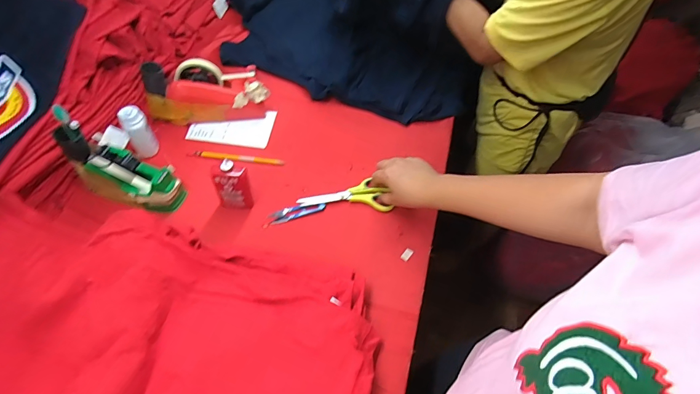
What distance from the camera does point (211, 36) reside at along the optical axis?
96.1 cm

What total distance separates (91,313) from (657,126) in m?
1.448

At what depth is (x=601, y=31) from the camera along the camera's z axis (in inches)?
26.98

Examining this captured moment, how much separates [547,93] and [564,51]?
12.1 centimetres

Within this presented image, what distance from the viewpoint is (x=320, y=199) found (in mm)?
687

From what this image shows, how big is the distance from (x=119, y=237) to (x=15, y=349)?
0.553 feet

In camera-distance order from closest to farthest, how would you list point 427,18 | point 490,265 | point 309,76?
point 427,18 → point 309,76 → point 490,265

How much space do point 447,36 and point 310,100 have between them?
0.337 m

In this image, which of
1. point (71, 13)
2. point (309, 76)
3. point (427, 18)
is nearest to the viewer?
point (71, 13)

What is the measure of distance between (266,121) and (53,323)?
20.25 inches

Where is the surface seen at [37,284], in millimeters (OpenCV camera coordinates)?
(-418, 117, 489)

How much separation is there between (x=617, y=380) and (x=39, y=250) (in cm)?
66.3

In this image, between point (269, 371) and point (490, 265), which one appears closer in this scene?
point (269, 371)

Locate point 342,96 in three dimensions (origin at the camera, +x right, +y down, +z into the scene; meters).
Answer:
(-0.016, -0.232, 0.843)

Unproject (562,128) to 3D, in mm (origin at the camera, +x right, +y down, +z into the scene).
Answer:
(530, -171, 912)

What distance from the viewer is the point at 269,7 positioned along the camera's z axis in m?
1.008

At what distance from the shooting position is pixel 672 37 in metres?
1.165

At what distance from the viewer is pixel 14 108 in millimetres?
617

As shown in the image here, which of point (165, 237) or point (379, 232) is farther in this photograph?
point (379, 232)

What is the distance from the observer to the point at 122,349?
1.487ft

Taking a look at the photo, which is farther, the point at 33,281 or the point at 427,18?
the point at 427,18

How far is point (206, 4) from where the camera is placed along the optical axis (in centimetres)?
98.9

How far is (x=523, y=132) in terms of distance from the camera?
3.011 feet
